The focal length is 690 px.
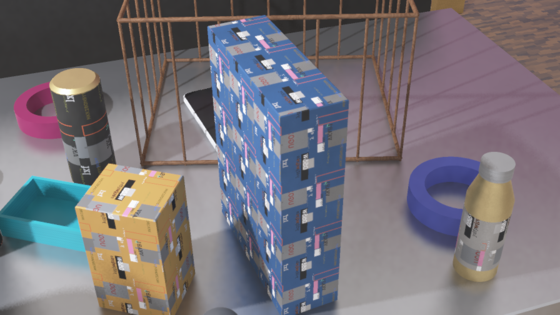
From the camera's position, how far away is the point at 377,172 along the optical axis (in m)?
0.82

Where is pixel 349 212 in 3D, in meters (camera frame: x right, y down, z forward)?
(0.076, 0.060, 0.764)

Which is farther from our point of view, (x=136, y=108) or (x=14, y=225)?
(x=136, y=108)

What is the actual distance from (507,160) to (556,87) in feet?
5.59

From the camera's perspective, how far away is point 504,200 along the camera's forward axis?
2.044 feet

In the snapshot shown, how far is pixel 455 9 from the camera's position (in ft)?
8.47

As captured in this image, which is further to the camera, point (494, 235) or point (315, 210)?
point (494, 235)

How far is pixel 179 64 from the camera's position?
103.5 cm

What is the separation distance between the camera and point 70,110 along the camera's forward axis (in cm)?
73.2

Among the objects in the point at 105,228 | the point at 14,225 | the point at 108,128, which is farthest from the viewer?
the point at 108,128

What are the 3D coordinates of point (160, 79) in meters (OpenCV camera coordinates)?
(-0.171, -0.112, 0.990)

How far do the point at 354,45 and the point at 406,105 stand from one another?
0.31 meters

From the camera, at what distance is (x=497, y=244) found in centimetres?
65.2

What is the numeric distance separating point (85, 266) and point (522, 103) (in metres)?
0.61

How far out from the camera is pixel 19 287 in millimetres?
680

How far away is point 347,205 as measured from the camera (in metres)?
0.77

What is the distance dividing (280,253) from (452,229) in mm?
225
